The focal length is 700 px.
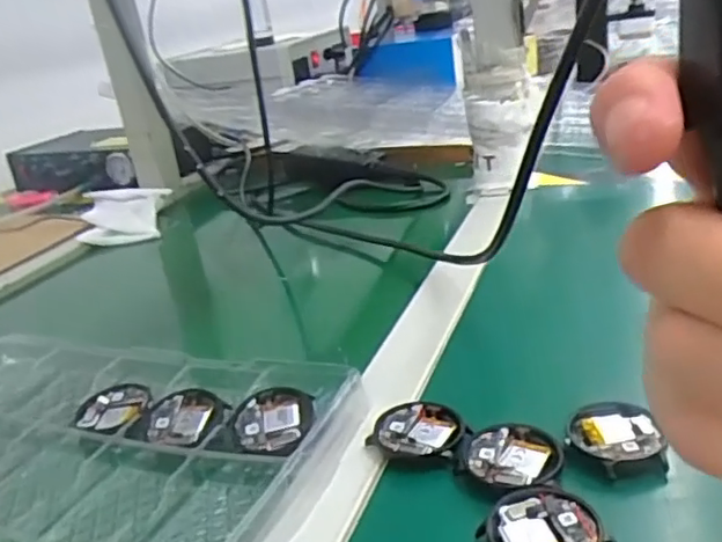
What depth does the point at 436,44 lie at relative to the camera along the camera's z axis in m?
1.089

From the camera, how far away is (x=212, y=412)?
1.304ft

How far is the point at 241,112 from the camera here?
3.222ft

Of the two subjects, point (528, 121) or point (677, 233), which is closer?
point (677, 233)

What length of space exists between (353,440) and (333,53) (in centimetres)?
115.2

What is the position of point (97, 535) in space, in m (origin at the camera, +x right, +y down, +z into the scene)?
(-0.126, 0.127, 0.334)

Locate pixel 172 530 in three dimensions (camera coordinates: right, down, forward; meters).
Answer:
(-0.087, 0.120, 0.323)

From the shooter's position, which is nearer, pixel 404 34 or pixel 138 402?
pixel 138 402

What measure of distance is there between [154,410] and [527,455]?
211 mm

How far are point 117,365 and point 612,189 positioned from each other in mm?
543

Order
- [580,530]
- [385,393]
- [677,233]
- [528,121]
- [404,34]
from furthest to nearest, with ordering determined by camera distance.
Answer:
[404,34]
[528,121]
[385,393]
[580,530]
[677,233]

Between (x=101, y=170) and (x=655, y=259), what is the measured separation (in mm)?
920

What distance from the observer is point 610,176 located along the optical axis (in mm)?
753

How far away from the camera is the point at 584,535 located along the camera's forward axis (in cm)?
27.5

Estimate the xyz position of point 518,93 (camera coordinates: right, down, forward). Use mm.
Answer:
(156, -175, 688)

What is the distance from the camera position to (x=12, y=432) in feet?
1.408

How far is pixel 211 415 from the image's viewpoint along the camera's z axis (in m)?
0.396

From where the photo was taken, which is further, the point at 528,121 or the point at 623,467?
the point at 528,121

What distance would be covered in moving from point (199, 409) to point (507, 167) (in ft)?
1.428

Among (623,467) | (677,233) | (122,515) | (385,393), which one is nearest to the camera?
(677,233)

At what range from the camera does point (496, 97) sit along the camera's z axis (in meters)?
0.686

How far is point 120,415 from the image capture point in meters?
0.412

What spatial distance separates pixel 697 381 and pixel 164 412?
322 millimetres
